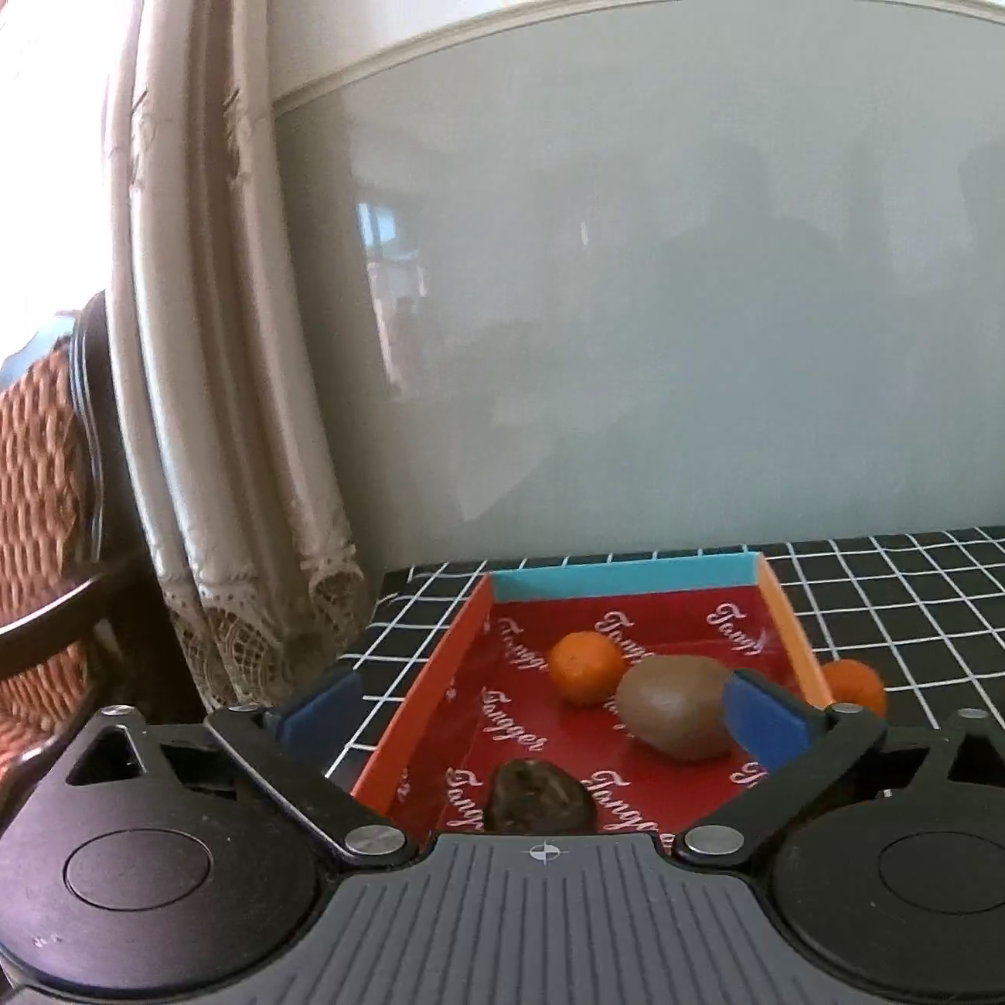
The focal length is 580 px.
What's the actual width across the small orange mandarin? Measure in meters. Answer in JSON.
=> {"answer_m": 0.040}
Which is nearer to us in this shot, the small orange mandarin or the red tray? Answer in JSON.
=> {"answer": "small orange mandarin"}
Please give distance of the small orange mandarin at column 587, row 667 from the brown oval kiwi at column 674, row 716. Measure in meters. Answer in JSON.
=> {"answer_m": 0.066}
